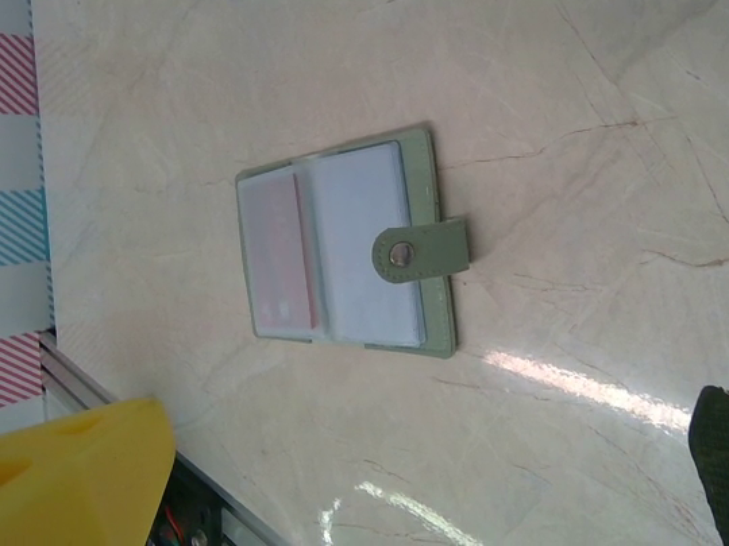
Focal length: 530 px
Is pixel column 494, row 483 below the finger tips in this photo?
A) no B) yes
B) yes
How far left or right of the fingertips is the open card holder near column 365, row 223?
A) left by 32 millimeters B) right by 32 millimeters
A) left by 32 millimeters
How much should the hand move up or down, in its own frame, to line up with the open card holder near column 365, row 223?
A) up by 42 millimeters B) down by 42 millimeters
B) down by 42 millimeters
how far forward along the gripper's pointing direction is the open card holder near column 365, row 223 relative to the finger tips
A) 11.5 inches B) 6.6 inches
B) 6.6 inches
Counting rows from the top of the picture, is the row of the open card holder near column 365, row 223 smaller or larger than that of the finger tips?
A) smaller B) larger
A) smaller
